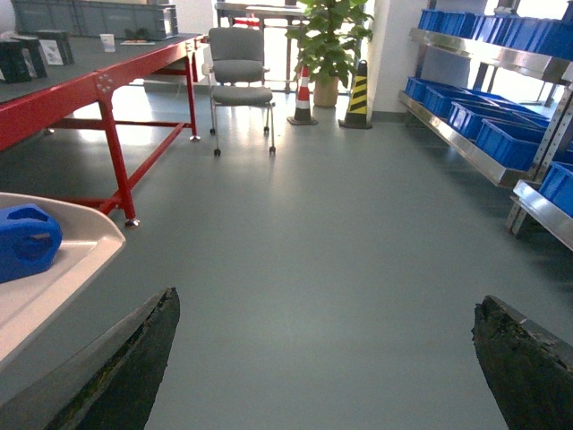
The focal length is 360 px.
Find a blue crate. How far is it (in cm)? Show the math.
Position in the image: (556, 188)
Endpoints: (555, 161), (555, 204)
Apparent span = 204 - 161 = 43 px
Physical span ≈ 19.8 cm
Distance from the camera = focal length × physical span / apparent span = 360 × 19.8 / 43 = 165.8 cm
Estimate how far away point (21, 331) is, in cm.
23.6
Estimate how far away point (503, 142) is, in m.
2.020
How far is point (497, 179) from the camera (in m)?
2.000
